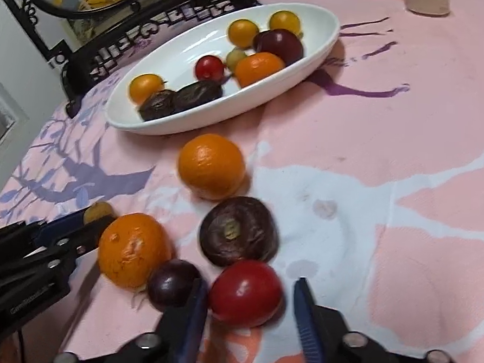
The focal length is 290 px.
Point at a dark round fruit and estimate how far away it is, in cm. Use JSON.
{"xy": [238, 228], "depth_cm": 13.9}
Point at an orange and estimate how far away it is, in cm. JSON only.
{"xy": [210, 163], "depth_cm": 15.4}
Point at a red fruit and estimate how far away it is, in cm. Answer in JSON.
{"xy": [246, 293], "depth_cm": 11.2}
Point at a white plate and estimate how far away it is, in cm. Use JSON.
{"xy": [172, 61], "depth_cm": 33.2}
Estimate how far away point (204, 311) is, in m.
0.112
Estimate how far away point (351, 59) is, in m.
0.224
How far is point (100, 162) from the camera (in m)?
0.262
